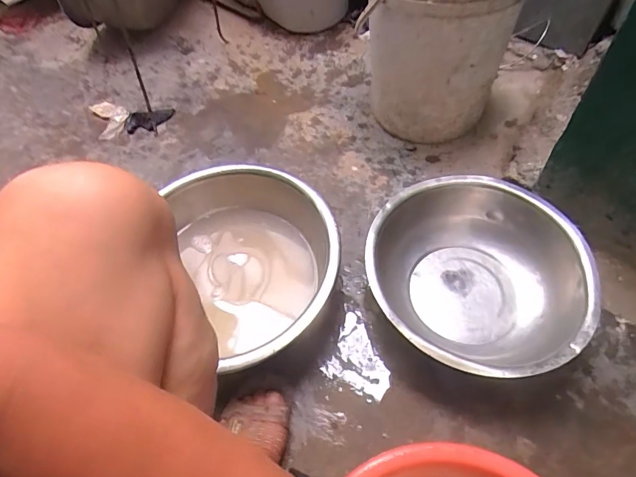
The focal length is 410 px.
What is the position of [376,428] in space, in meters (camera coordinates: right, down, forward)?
(0.089, 0.284, 0.623)

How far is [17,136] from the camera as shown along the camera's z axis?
1091mm

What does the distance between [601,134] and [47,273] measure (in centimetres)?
72.4

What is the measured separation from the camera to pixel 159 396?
28.5 centimetres

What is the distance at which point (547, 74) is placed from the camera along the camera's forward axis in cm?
105.6

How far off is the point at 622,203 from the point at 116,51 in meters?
1.28

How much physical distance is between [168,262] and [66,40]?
1356 mm

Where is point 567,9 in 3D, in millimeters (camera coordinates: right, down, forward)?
(655, -600, 1061)

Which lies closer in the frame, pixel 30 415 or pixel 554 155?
pixel 30 415

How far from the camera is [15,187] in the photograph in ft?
1.01

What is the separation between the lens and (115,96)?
113.6 cm

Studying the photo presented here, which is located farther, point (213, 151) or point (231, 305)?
point (213, 151)

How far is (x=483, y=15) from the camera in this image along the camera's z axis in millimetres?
701

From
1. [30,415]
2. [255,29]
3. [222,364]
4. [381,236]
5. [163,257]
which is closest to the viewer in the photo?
[30,415]

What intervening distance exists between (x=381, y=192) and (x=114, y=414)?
70.0cm

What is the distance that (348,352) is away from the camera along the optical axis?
683 millimetres

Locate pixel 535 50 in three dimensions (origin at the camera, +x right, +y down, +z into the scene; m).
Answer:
(0.593, -0.512, 1.107)

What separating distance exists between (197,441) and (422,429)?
43.9 centimetres

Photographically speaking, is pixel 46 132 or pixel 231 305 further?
pixel 46 132

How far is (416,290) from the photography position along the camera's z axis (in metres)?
0.75

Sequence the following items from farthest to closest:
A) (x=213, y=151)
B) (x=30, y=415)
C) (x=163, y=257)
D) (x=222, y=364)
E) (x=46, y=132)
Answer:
(x=46, y=132), (x=213, y=151), (x=222, y=364), (x=163, y=257), (x=30, y=415)

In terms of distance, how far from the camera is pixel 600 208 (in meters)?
0.71

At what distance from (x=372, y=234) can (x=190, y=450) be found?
1.498 ft
